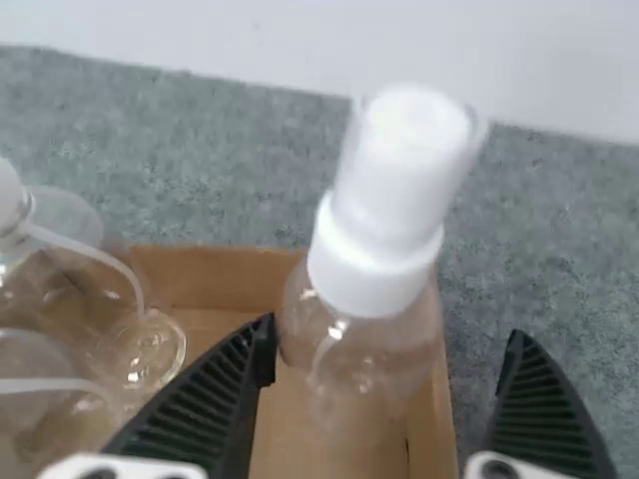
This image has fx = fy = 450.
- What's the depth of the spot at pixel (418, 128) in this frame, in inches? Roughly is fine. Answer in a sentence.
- The range from the camera to the spot at pixel (418, 128) is 3 in.
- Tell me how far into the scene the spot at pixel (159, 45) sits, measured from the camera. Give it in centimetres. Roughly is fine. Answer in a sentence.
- In this image, the depth of the spot at pixel (159, 45) is roughly 30 cm.
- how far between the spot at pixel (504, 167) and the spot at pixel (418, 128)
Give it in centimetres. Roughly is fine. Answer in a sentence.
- Measured point to point, the spot at pixel (504, 167) and the spot at pixel (418, 128) are 22 cm apart.
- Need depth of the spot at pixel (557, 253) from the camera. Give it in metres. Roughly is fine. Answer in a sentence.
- The spot at pixel (557, 253) appears at a camera distance of 0.23 m.
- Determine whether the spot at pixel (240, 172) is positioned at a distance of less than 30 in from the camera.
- yes
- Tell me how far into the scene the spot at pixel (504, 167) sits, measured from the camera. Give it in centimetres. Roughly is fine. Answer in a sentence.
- Relative to the camera, the spot at pixel (504, 167) sits at a depth of 26 cm.
